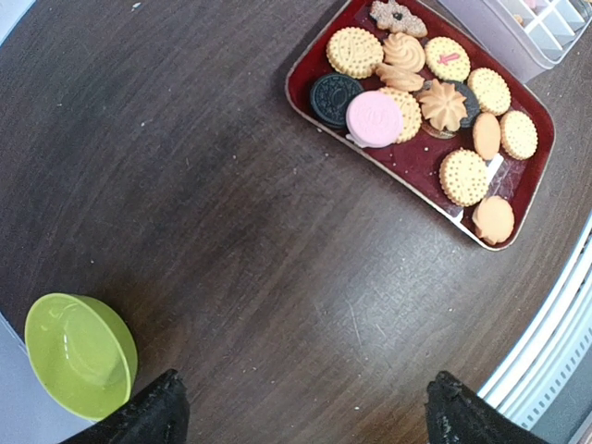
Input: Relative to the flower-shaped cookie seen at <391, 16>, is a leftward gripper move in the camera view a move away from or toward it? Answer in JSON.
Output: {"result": "away from"}
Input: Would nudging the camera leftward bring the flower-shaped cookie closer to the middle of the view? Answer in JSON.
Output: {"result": "no"}
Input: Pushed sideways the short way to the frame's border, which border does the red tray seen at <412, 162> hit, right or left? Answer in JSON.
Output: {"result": "right"}
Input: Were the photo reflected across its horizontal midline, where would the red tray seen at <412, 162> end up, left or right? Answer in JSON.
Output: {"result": "right"}
